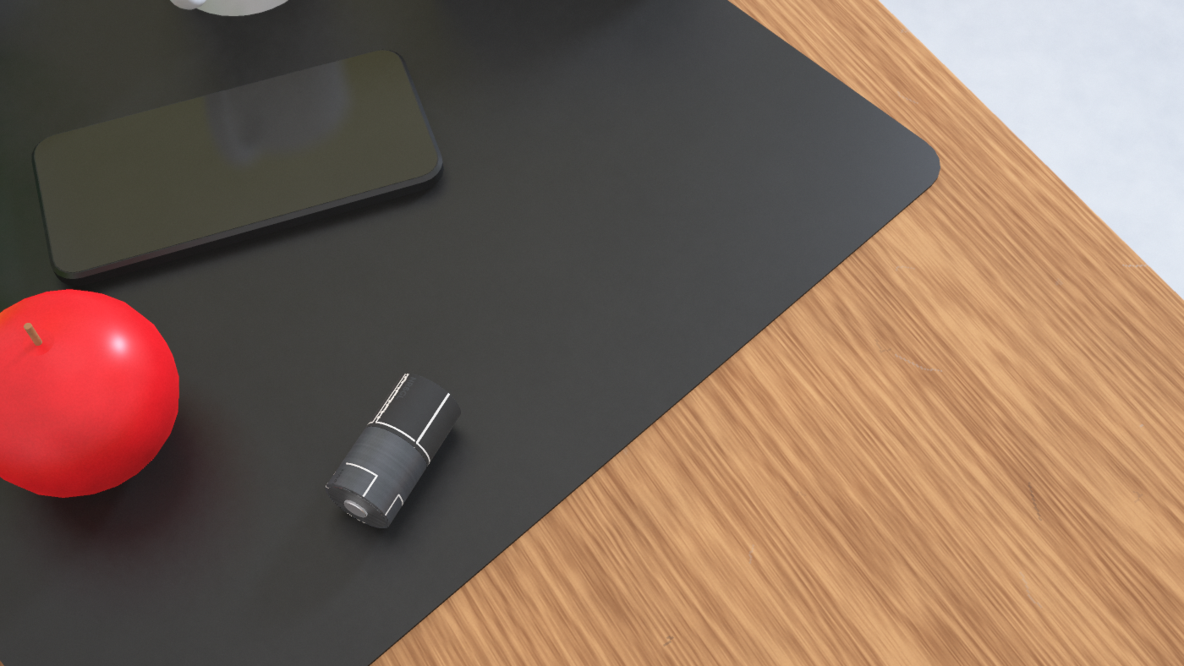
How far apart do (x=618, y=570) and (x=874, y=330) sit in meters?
0.140

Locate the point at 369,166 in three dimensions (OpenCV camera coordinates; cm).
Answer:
(-9.1, -6.8, 57.3)

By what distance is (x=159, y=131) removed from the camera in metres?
0.584

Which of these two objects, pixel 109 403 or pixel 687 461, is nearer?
pixel 109 403

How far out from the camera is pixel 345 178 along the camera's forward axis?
56.9 cm

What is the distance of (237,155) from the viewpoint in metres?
0.577

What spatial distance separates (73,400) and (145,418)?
1.02 inches

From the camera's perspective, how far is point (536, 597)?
1.583ft

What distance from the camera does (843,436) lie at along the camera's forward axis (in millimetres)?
515

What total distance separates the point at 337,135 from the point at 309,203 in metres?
0.036

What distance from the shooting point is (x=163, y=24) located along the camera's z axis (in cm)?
62.8

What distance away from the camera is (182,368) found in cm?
53.2

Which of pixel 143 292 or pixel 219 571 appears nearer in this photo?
pixel 219 571

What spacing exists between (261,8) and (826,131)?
0.258 meters

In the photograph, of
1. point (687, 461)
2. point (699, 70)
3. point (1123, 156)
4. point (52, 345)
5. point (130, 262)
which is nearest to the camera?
point (52, 345)

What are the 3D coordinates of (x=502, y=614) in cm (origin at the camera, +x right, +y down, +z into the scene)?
(-3.1, 9.7, 47.9)

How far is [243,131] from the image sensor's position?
0.583 meters

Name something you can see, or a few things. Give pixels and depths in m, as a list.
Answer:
- battery (393, 450): 0.484 m
